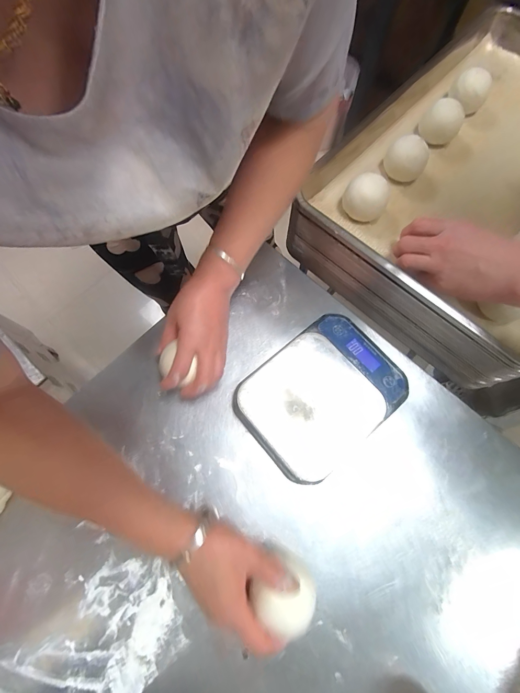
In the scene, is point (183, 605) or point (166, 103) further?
point (183, 605)

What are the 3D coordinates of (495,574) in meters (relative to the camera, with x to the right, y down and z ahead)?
(0.270, 0.262, 0.366)

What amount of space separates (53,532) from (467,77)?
2.944 feet

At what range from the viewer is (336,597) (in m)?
0.360

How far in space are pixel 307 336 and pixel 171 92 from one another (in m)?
0.301

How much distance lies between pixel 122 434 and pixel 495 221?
0.615m

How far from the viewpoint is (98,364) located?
1093 mm

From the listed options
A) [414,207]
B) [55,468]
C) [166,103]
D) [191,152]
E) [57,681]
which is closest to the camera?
[166,103]

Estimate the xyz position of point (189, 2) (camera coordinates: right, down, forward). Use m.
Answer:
(-0.035, -0.172, 0.160)

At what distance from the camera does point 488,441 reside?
414 mm

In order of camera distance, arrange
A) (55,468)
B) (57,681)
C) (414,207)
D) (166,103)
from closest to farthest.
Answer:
1. (166,103)
2. (55,468)
3. (57,681)
4. (414,207)

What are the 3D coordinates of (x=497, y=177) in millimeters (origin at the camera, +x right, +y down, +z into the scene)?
(385, -273, 516)

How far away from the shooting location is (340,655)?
0.342m

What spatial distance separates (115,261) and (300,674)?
2.185ft

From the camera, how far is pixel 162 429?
1.372 feet

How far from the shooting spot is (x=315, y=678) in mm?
337

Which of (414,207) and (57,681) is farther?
(414,207)

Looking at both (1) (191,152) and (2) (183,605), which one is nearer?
(1) (191,152)

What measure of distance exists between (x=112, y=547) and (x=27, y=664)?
0.428 feet

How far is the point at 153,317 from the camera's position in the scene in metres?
1.242

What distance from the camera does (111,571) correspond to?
36.7 cm

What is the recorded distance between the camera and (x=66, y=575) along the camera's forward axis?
36.4 centimetres

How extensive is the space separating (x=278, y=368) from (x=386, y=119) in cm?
50.2
